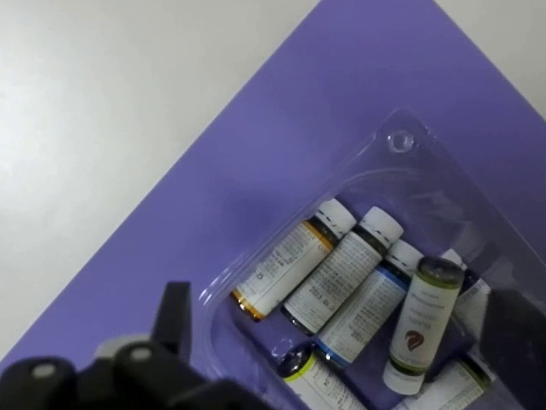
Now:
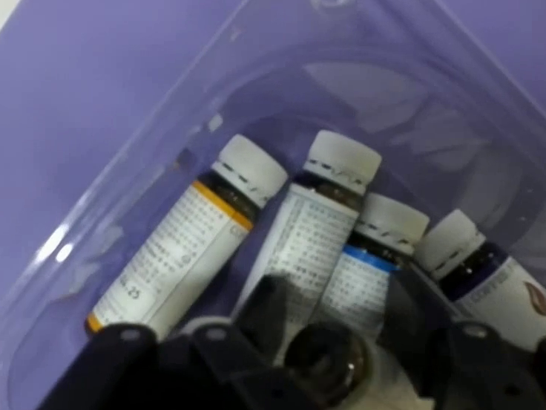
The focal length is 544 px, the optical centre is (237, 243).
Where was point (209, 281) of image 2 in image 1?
[304, 276]
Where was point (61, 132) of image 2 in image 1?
[224, 179]
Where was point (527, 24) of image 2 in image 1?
[502, 145]
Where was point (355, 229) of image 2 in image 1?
[385, 258]
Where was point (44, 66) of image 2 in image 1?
[220, 142]
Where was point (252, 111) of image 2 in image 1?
[334, 179]
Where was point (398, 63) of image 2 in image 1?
[422, 160]
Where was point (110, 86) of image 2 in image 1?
[255, 157]
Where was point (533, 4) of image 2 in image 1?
[507, 135]
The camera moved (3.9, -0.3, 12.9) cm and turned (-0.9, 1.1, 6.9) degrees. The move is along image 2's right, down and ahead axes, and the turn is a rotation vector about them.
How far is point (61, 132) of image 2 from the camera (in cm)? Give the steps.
Match in image 1: (224, 179)
Lens distortion: small
Corrected for the turn = (224, 179) rotated by (0.9, -1.1, -6.9) degrees = (205, 173)
Disparity in x = 205 − 61 = 144 px
Pixels from centre = 205 − 237 = -32 px
Depth = (focal length × move right − pixels from centre × move ahead) ÷ disparity = (544 × 3.9 − (-32) × 12.9) ÷ 144 = (2121.6 − (-412.8)) ÷ 144 = 2534.4 ÷ 144 = 17.6 cm
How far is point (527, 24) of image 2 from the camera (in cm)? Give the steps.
Match in image 1: (502, 145)
Lens distortion: small
Corrected for the turn = (502, 145) rotated by (0.9, -1.1, -6.9) degrees = (476, 107)
Disparity in y = 107 − 24 = 83 px
Pixels from centre = 107 − 243 = -136 px
Depth = (focal length × move down − pixels from centre × move ahead) ÷ disparity = (544 × (-0.3) − (-136) × 12.9) ÷ 83 = (-163.2 − (-1754.4)) ÷ 83 = 1591.2 ÷ 83 = 19.2 cm
